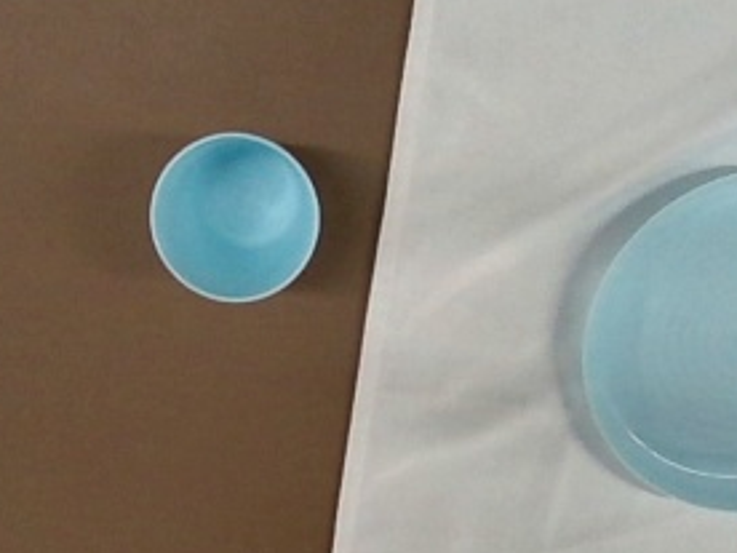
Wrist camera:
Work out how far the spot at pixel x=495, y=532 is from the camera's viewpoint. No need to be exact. around 23 inches
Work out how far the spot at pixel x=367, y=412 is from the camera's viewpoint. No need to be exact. around 23 inches
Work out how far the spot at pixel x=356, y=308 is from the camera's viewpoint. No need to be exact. around 22 inches
